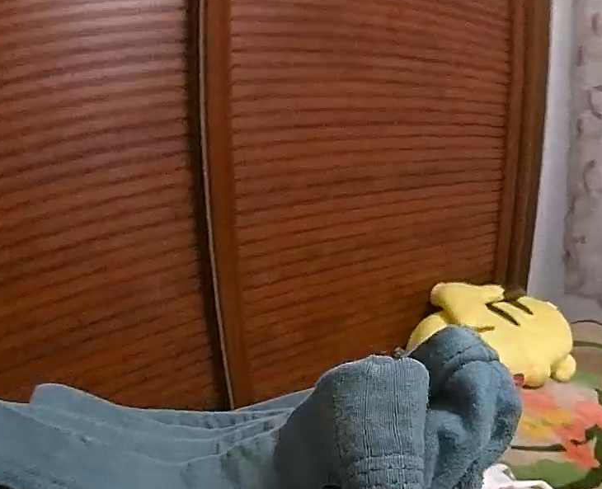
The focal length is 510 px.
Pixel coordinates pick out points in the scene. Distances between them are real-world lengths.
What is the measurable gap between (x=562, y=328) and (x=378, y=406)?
3.442 feet

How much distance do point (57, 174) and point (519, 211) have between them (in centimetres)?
99.4

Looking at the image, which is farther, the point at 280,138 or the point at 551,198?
the point at 551,198

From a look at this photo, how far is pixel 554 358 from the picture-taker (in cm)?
95.7

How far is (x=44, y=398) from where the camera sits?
0.183 meters

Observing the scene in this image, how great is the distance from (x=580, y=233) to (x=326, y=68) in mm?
1552

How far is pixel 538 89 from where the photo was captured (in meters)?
1.140

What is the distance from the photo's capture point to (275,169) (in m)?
0.797

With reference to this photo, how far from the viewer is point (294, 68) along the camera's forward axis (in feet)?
2.533

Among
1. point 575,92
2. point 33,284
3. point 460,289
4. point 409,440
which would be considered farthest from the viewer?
point 575,92

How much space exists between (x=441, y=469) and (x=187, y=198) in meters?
0.697

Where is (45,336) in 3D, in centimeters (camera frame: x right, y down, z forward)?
(-37.7, 11.2, 68.4)

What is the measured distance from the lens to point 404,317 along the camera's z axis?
3.368ft

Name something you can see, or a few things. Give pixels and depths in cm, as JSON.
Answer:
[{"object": "pants", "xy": [156, 478], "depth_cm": 15.7}, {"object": "wooden louvred wardrobe", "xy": [57, 140], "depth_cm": 64.5}]

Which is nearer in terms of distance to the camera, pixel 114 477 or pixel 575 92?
pixel 114 477

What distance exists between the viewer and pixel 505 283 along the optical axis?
1.183 m

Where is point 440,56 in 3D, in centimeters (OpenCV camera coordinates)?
(24.6, -37.0, 91.8)

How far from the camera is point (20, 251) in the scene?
64.4 cm
